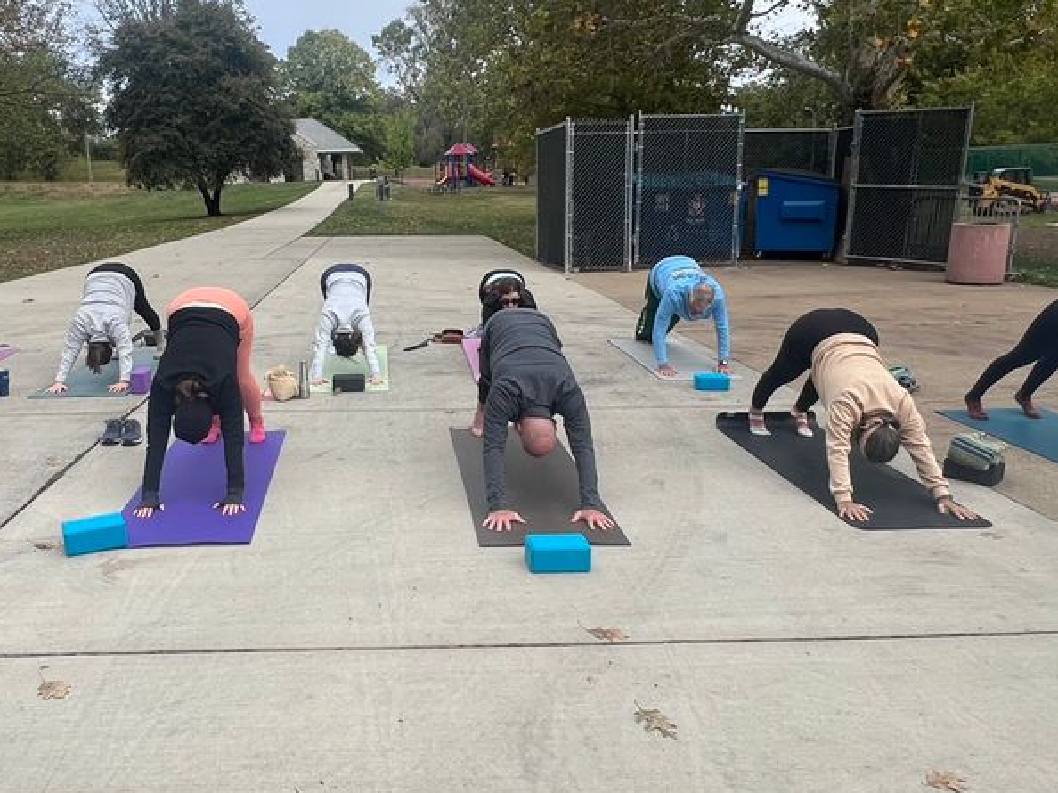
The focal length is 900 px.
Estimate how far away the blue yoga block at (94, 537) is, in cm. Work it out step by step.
Endpoints: (61, 539), (127, 529)
Real size ≈ 31.9 cm
Size in the image = √((127 − 61)² + (539 − 529)²) = 67 px
Distance = focal length × real size ÷ size in the image = 900 × 31.9 ÷ 67 = 428.5 cm
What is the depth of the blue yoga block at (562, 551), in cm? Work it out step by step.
Endpoints: (524, 554), (592, 552)
Real size ≈ 29.9 cm
Size in the image = √((592 − 524)² + (554 − 552)²) = 68 px
Distance = focal length × real size ÷ size in the image = 900 × 29.9 ÷ 68 = 395.7 cm
